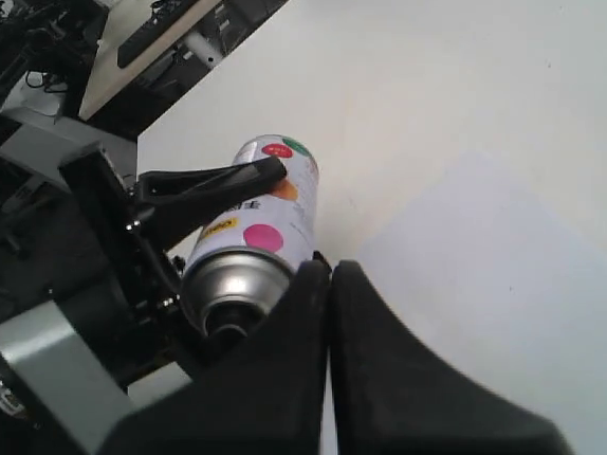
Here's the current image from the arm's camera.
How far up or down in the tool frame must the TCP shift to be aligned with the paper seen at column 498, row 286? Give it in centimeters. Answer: Down: 10.3 cm
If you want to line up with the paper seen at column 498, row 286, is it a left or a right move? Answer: Right
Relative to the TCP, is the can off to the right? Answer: No
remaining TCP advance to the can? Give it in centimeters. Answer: About 11.0 cm
